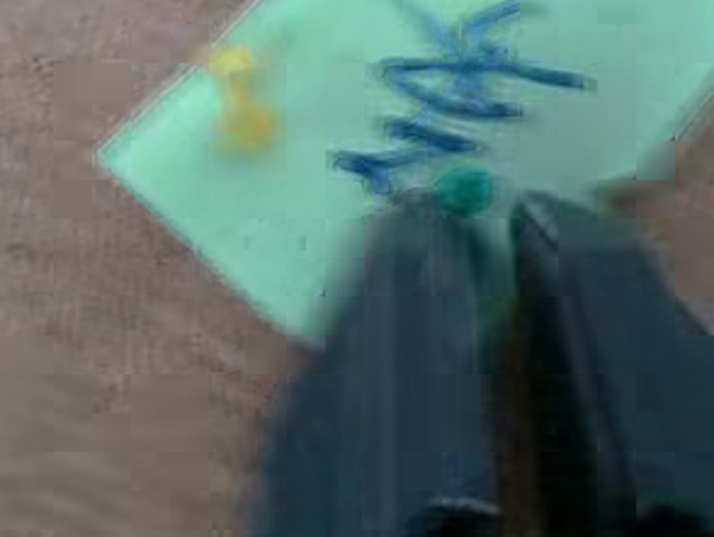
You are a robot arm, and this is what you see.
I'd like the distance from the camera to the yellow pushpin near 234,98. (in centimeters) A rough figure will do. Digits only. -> 12
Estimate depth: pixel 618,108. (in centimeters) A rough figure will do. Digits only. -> 11
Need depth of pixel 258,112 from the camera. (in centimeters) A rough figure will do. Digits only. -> 12
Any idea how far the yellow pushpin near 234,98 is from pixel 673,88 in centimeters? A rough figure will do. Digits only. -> 5
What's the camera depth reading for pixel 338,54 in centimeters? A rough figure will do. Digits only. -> 12
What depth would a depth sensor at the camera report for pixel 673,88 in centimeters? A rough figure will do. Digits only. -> 11
